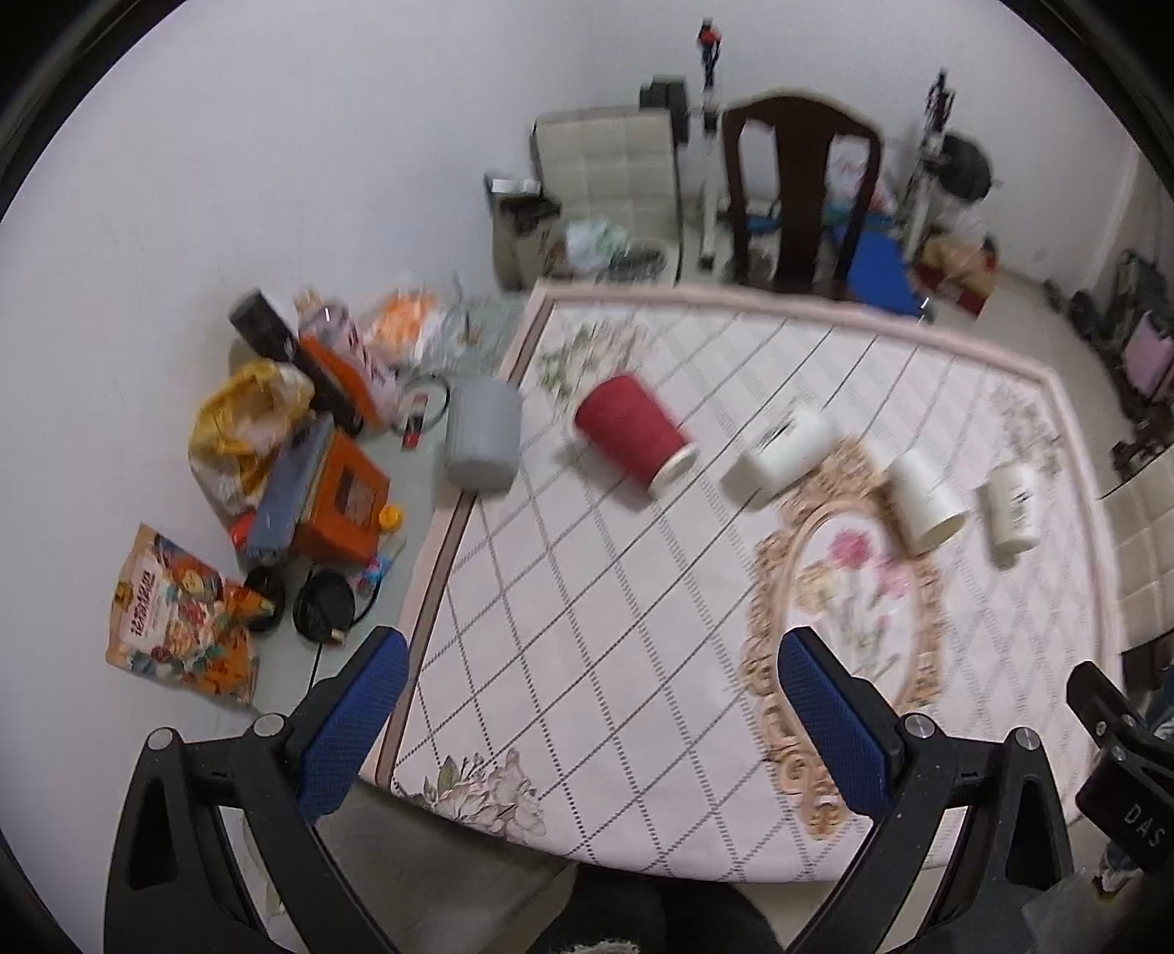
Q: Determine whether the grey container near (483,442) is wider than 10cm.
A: no
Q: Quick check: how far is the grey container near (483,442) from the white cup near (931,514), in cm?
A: 44.9cm
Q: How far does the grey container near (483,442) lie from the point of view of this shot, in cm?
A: The camera is 44.2cm from the grey container near (483,442).
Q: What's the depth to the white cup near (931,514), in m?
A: It's about 0.338m away.
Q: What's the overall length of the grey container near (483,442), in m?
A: 0.124m.
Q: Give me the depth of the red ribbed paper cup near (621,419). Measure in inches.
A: That's 16.7in.
